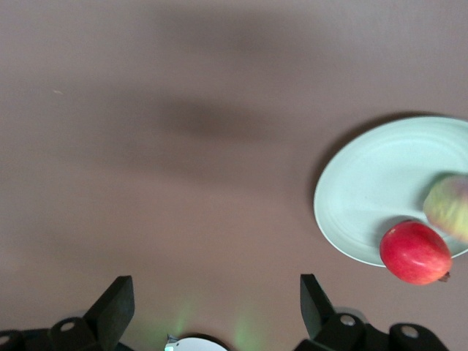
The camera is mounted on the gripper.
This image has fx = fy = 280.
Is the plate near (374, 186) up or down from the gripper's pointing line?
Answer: up
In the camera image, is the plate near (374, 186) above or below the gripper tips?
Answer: Above.
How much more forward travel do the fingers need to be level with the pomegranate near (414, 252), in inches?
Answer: 7.3
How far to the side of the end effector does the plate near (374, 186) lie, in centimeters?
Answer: right: 20.1
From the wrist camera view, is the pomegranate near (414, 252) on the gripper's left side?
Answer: No.
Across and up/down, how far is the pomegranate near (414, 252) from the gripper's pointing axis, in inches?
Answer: right: 9.5, down: 2.3
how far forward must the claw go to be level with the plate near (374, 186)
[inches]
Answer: 8.7
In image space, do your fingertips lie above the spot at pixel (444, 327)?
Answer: Yes.
